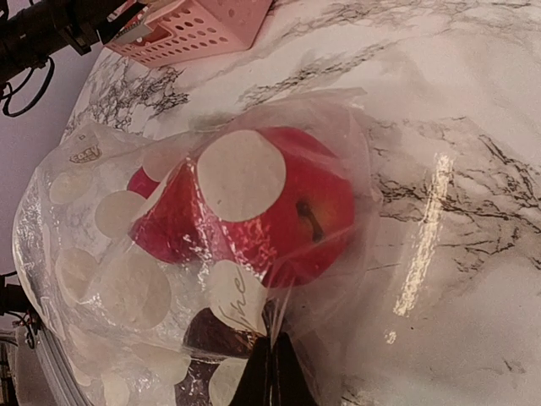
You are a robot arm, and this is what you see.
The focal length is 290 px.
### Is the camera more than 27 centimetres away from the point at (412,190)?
No.

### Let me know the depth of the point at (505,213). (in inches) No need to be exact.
4 inches.

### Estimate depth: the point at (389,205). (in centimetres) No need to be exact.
14 centimetres.

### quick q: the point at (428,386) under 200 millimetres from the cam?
Yes.

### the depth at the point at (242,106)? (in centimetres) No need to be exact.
23 centimetres.

